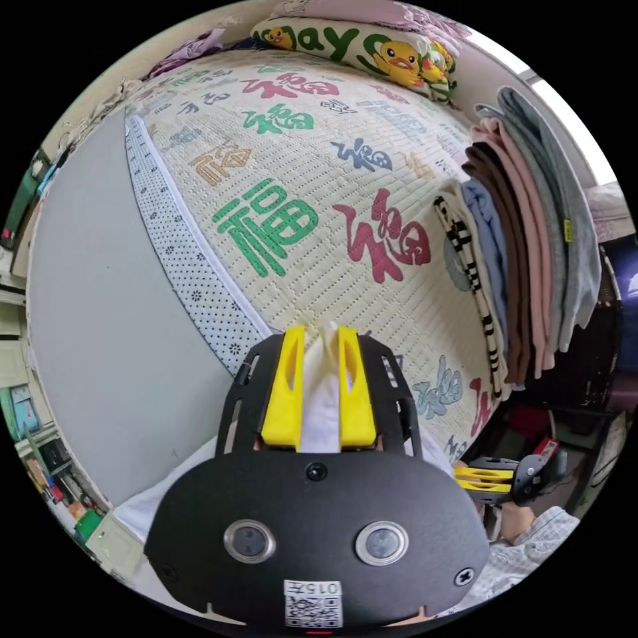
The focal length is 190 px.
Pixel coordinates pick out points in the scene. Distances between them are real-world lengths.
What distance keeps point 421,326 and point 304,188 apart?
0.209 m

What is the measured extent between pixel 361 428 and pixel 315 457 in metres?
0.021

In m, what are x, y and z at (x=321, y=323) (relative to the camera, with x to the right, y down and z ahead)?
(0.000, -0.001, 0.178)

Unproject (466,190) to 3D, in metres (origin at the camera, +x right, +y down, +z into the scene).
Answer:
(0.187, -0.173, 0.158)

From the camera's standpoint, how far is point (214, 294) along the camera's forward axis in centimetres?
15.5

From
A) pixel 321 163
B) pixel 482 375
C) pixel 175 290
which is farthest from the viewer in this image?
pixel 482 375

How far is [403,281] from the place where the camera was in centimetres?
19.6

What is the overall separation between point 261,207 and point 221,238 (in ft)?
0.174

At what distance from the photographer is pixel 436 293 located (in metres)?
0.207

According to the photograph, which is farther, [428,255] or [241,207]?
[428,255]

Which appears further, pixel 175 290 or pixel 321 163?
pixel 321 163

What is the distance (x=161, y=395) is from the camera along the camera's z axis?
0.135 metres

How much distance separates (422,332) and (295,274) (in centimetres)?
15.6

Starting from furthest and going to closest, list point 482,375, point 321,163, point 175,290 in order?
1. point 482,375
2. point 321,163
3. point 175,290

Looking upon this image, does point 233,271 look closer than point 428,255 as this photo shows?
Yes

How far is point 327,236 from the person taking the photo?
18.2 centimetres

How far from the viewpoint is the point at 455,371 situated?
21.1 cm

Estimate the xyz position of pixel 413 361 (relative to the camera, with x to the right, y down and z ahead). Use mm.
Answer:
(105, 43, 196)

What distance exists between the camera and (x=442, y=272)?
0.690ft

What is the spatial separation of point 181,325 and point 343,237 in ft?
0.607

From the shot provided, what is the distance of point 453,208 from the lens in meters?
0.188

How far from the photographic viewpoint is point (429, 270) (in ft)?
0.674

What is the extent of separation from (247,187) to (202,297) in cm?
13.2
